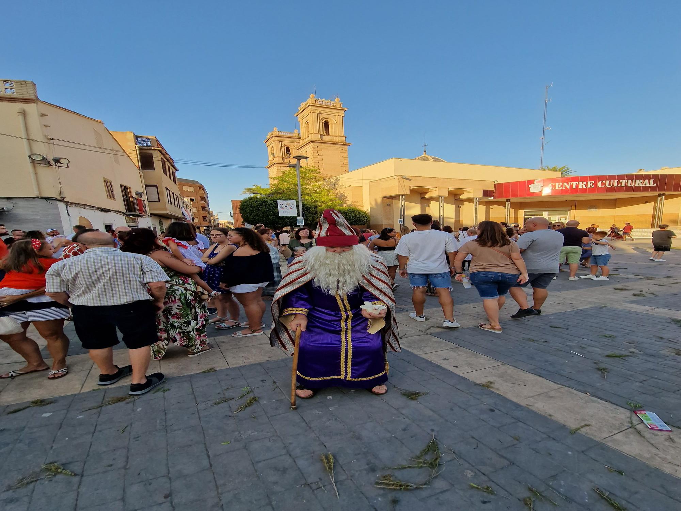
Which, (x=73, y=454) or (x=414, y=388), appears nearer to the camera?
(x=73, y=454)

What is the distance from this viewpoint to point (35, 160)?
43.6ft

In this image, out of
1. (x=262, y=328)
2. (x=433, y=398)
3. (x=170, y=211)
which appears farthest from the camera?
(x=170, y=211)

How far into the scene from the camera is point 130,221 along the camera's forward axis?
74.2 ft

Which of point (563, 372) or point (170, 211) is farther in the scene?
point (170, 211)

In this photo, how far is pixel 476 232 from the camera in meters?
8.23

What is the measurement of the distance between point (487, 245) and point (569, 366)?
1.77m

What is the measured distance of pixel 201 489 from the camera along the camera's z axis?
181cm

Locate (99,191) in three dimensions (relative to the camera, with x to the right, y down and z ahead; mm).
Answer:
(-14531, -3831, 17750)

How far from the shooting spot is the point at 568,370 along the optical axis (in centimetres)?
318

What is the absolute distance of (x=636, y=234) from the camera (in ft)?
88.8

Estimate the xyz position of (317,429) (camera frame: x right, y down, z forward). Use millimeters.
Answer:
(-180, 1380, 2336)

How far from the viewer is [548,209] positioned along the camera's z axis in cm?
3600

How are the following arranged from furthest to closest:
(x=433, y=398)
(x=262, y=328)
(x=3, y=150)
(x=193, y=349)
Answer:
(x=3, y=150), (x=262, y=328), (x=193, y=349), (x=433, y=398)

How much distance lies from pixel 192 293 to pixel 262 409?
188 centimetres

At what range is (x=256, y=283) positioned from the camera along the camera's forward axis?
4449 mm

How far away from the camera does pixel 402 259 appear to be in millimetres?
4930

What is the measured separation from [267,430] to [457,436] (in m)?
1.46

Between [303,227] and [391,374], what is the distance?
5.01m

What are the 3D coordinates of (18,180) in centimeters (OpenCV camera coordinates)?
(-1444, -337, 1320)

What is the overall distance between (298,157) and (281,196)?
14.2 m

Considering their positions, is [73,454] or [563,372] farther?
[563,372]

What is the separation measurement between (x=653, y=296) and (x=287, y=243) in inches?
326
